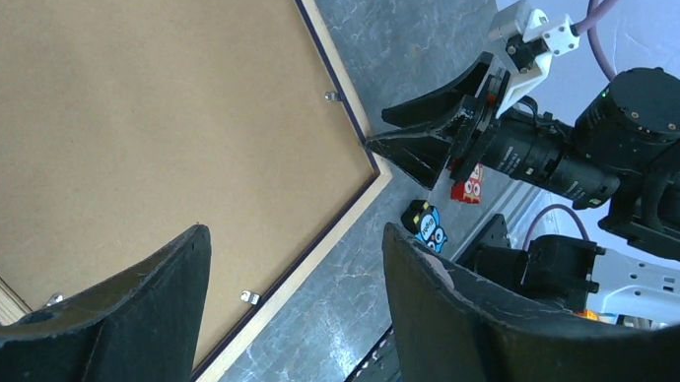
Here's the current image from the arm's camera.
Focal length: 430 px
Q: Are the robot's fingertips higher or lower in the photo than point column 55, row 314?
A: higher
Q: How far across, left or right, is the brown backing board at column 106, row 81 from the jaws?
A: 12.7 centimeters to the left
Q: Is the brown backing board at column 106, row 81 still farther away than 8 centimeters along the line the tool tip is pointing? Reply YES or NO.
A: YES
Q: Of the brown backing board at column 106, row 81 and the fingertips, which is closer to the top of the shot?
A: the brown backing board at column 106, row 81
